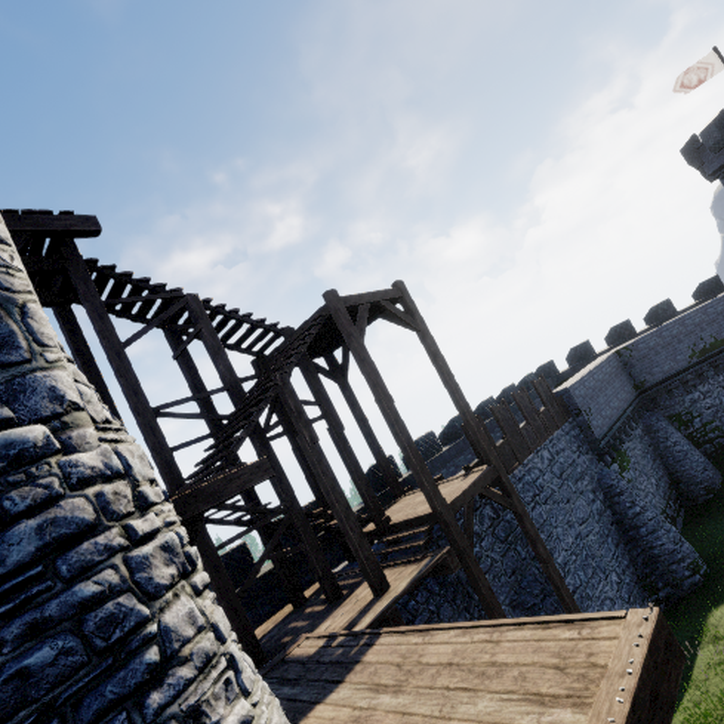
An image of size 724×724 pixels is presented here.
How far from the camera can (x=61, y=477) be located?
4.32 m

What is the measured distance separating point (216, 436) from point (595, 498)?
51.3ft

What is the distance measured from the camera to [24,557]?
3.80m

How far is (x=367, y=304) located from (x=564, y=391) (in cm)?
1198

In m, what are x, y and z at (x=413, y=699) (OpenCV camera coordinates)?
(0.60, 3.93, 5.31)

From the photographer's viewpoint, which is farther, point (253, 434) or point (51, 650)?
point (253, 434)

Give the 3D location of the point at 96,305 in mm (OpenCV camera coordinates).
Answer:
(-5669, -1177, 10067)

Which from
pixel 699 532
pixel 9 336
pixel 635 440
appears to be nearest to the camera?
pixel 9 336

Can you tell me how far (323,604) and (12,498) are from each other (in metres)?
8.48

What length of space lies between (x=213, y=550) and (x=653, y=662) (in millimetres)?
7667

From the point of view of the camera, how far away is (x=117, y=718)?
3.71 metres

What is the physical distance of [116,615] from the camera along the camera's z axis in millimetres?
3996

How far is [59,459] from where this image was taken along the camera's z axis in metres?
4.41

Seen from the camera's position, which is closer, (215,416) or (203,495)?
(203,495)

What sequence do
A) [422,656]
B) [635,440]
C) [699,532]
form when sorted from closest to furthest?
[422,656], [699,532], [635,440]

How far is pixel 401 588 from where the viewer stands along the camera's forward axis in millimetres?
9340

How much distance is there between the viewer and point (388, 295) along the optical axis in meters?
13.6

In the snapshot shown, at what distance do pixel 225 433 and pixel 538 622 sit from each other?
714 centimetres

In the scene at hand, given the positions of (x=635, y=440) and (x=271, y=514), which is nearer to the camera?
(x=271, y=514)

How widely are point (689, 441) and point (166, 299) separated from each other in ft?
87.2

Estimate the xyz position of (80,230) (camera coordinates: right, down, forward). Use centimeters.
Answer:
(-547, -253, 922)

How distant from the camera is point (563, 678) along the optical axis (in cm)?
449

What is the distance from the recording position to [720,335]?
26721mm
